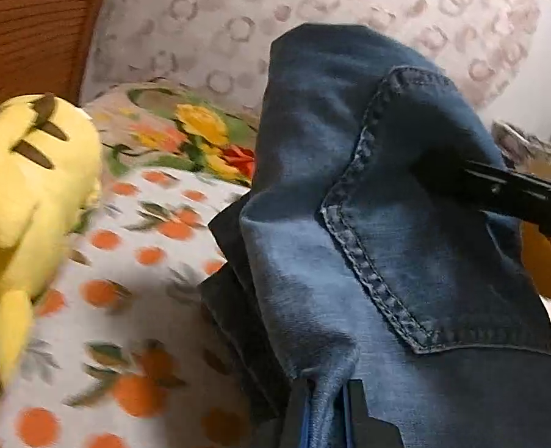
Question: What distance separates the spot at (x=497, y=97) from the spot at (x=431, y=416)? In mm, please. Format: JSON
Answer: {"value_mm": 2340}

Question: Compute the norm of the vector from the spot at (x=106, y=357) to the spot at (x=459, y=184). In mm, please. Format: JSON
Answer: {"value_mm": 187}

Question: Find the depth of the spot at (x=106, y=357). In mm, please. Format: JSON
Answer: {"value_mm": 172}

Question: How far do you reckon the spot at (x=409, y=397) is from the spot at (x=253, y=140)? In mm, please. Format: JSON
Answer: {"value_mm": 1174}

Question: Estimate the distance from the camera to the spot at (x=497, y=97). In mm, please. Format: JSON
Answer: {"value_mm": 1900}

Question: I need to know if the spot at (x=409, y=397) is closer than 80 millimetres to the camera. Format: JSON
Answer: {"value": false}

